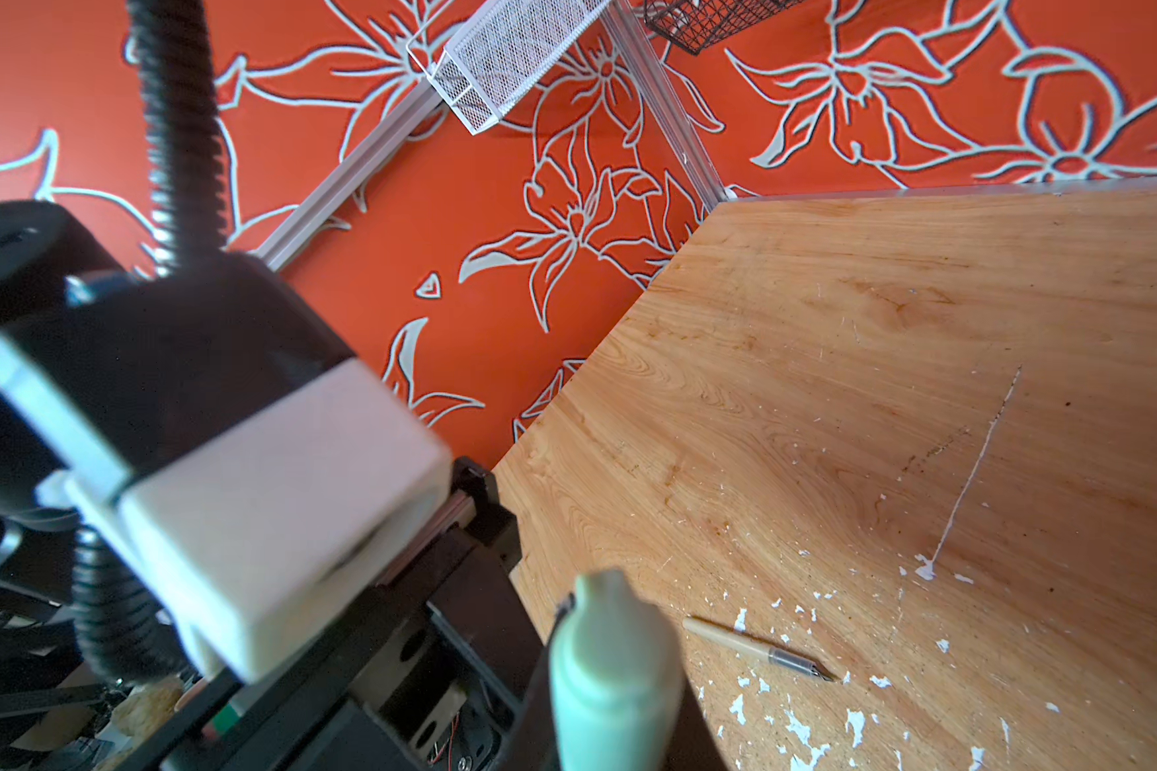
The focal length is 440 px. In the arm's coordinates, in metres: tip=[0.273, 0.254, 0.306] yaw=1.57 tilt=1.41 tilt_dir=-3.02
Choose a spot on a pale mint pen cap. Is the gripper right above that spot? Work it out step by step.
Pale mint pen cap: at (617, 677)
Spot straight below the gripper: (604, 628)
Gap right in the picture ≈ 0.024 m
Gap up in the picture ≈ -0.021 m
Picture right, in the arm's axes = (cos(yaw), sin(yaw)) = (cos(1.57), sin(1.57)) = (0.001, 1.000)
Picture up, in the arm's axes = (-sin(yaw), cos(yaw)) = (-1.000, 0.001)
Move = gap right · picture right + gap up · picture up = 0.024 · (0.001, 1.000) + (-0.021) · (-1.000, 0.001) = (0.021, 0.024) m
Goal = tip + move = (0.273, 0.254) + (0.021, 0.024) = (0.294, 0.278) m
Length of the move = √(0.021² + 0.024²) = 0.032 m
Lined up (within 0.02 m)? 0.032 ≥ 0.02, so no
